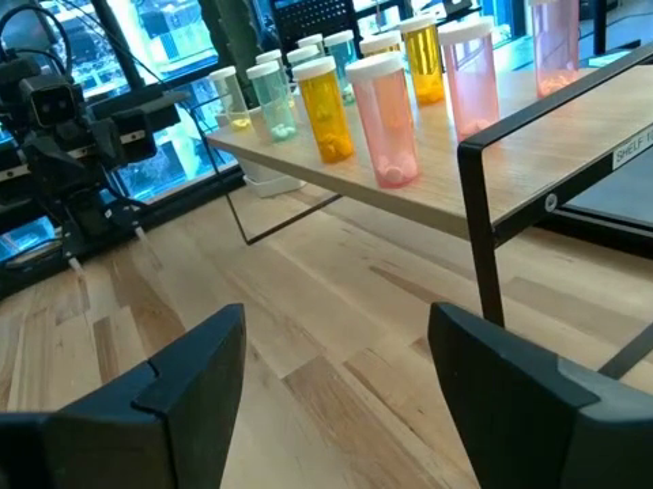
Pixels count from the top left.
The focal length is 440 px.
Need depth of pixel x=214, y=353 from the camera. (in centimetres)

approximately 7.7cm

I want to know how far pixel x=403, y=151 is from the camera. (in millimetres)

approximately 220mm

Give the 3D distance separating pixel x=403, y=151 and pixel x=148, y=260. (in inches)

approximately 19.1in

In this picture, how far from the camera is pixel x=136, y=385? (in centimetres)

approximately 6.4cm

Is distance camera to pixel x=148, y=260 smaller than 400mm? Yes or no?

no

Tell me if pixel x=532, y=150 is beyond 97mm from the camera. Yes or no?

yes

